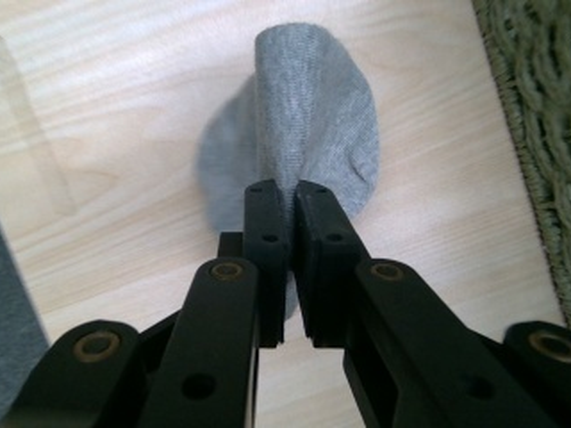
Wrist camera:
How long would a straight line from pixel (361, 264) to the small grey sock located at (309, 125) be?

0.058 metres or so.

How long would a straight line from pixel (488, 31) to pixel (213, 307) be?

0.176 metres or so.

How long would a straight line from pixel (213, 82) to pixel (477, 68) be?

0.120 metres or so.

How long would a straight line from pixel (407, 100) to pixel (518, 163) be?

0.060 metres or so.

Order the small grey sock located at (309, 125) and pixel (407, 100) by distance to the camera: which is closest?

The small grey sock located at (309, 125), it seems.

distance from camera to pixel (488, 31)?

About 0.175 metres from the camera.

